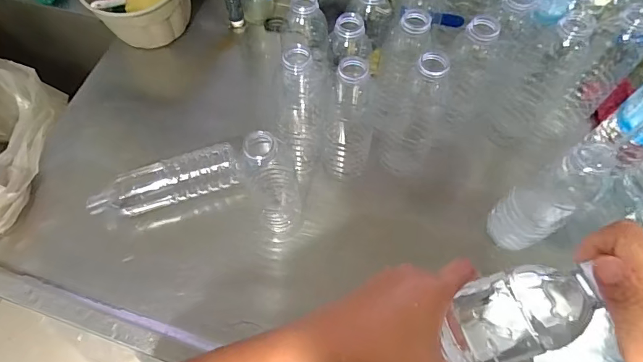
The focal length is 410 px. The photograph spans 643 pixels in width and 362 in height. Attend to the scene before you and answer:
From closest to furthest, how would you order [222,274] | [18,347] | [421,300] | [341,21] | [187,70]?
[421,300] < [341,21] < [222,274] < [187,70] < [18,347]

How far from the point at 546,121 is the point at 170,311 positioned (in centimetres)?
57.0

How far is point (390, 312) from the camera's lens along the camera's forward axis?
30.0 cm

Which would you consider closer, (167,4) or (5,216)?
(5,216)

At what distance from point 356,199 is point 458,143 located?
17.1 cm

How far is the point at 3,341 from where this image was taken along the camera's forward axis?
1.26 m

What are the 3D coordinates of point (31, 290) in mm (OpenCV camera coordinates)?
(-376, 141, 512)

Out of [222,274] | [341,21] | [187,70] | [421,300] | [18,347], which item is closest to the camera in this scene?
[421,300]

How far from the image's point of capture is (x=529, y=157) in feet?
2.12

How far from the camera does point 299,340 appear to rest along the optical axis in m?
0.30

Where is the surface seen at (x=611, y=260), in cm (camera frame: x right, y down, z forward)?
(17.3, 4.7, 27.0)

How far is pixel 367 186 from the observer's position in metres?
0.60

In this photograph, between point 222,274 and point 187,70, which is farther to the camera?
point 187,70

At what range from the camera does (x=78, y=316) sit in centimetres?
50.5

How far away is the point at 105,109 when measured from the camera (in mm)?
648

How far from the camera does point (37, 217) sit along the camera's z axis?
57.9 centimetres

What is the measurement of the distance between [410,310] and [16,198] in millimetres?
539

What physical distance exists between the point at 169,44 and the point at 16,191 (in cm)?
33.8

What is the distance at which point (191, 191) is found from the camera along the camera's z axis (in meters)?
0.55

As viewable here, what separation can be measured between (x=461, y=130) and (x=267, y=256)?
32.4 cm

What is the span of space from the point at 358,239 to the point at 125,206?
33.0 cm

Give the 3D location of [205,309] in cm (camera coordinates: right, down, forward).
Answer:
(-14.5, 15.8, 50.8)

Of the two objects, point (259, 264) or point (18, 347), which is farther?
point (18, 347)
